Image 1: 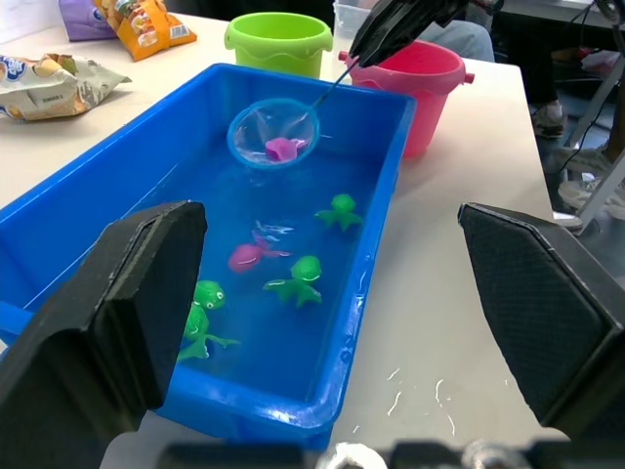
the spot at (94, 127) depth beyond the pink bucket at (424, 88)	11.1 centimetres
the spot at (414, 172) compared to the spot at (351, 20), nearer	the spot at (414, 172)
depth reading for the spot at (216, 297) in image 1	22.4 centimetres
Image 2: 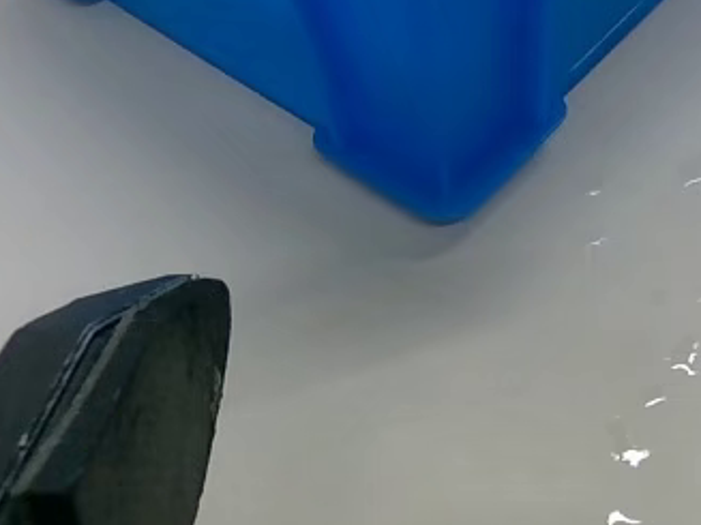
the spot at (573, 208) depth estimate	21.5 centimetres
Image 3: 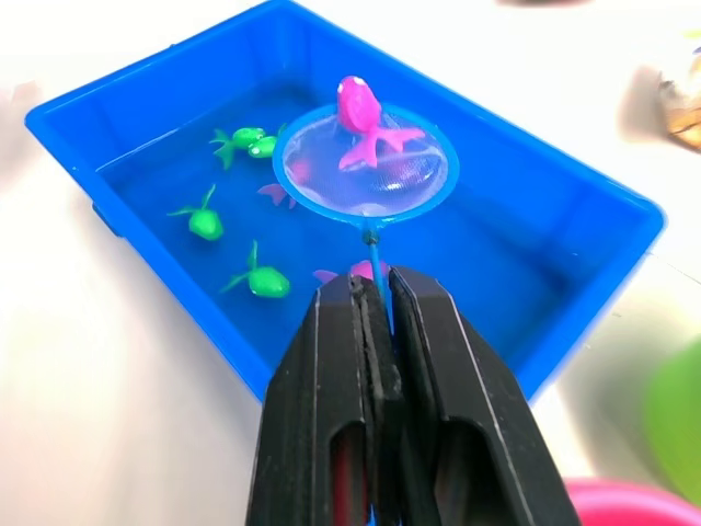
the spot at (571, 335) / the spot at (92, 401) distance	24.6 centimetres
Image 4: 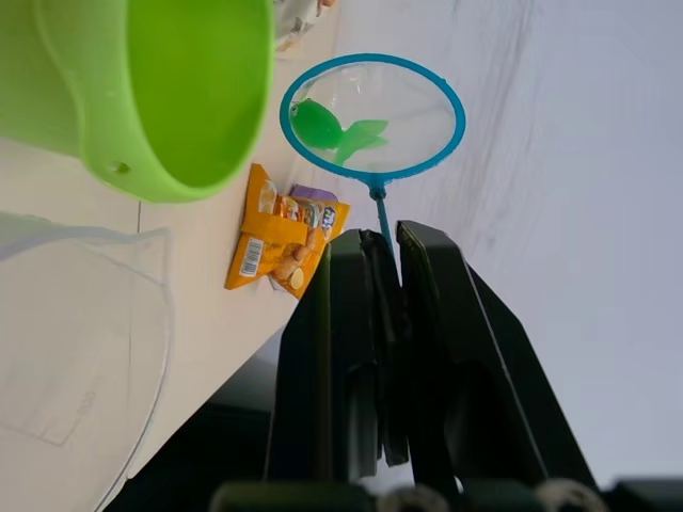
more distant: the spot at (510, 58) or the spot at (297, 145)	the spot at (510, 58)
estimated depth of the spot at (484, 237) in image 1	8.7 centimetres
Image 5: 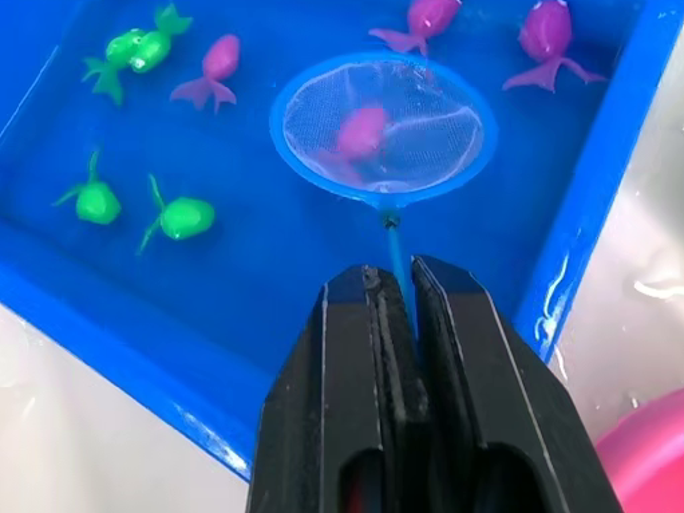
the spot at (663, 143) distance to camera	19.5 centimetres
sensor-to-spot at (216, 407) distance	13.0 centimetres
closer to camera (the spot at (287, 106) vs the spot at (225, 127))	the spot at (287, 106)
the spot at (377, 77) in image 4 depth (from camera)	18.6 centimetres
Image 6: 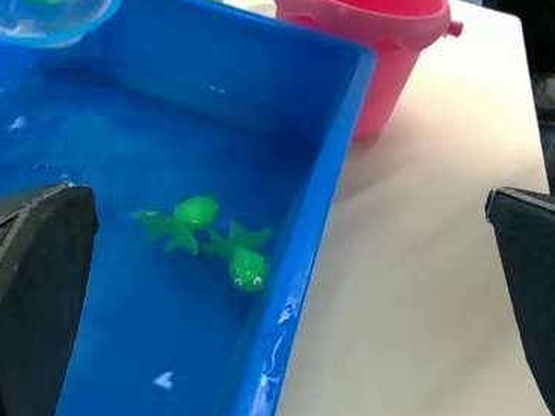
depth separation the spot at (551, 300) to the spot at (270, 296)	9.4 centimetres
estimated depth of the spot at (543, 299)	8.3 centimetres
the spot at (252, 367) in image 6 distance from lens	15.3 centimetres
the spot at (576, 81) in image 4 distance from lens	61.5 centimetres
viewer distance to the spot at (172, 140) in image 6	32.4 centimetres
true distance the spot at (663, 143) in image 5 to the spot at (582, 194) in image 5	9.6 centimetres
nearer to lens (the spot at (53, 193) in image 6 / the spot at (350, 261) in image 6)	the spot at (53, 193) in image 6
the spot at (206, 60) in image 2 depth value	27.7 centimetres
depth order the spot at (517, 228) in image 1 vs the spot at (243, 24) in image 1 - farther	the spot at (243, 24) in image 1
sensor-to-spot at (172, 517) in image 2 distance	7.9 centimetres
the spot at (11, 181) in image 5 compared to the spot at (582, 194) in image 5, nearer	the spot at (582, 194) in image 5
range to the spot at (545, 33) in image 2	19.3 centimetres
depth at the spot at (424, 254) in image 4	7.3 centimetres
